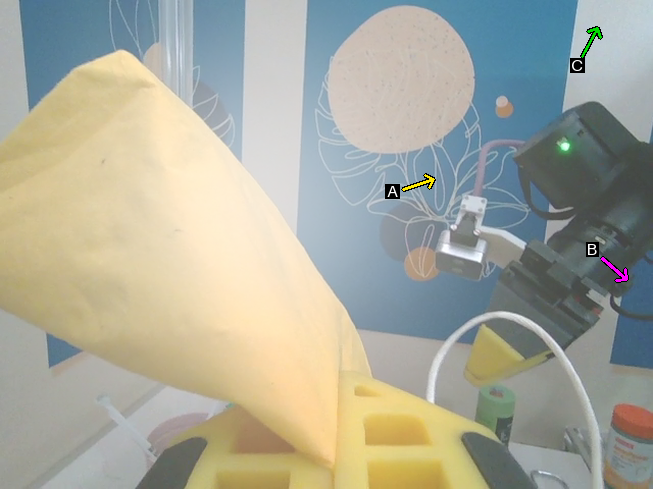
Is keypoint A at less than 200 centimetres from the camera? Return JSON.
{"result": true}

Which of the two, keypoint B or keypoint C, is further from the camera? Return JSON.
{"result": "keypoint C"}

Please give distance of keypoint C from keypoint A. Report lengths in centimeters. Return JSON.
{"result_cm": 31.7}

